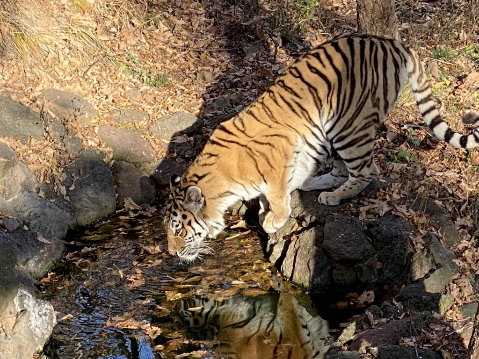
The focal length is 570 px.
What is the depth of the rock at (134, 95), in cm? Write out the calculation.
Edges: (124, 93), (142, 97)
True size ≈ 26.6 cm
Size in the image = √((142 - 124)² + (97 - 93)²) = 18 px
Distance from the camera = focal length × true size / size in the image = 570 × 26.6 / 18 = 842.3 cm
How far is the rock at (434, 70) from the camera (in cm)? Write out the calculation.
Edges: (430, 59), (437, 78)
True size ≈ 30.5 cm
Size in the image = √((437 - 430)² + (78 - 59)²) = 20 px
Distance from the camera = focal length × true size / size in the image = 570 × 30.5 / 20 = 869.2 cm
